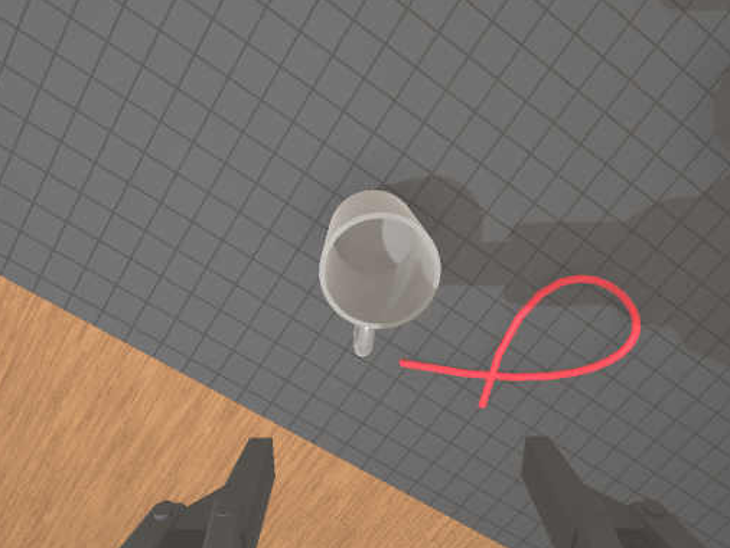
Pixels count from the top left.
[request] If I drew a straight line from the surface at <368, 374> to the mug @ <377, 264>, how long would it be (cm)? Number only.
[reply] 9.8
[request] If I drew a straight line from the surface at <295, 531> to the surface at <18, 453>, how long would it be (cm)? Number only.
[reply] 97.1
[request] If I drew a straight line from the surface at <127, 82> to the surface at <393, 299>, how long would it be (cm)? Number only.
[reply] 23.5
[request] If I drew a straight line from the surface at <78, 524> to the surface at <106, 91>, how long would it be (cm)? Number only.
[reply] 182.5
[request] With the mug @ <377, 264> as zero, what's the depth of the surface at <78, 524> (cm)? Number only.
[reply] 122.9
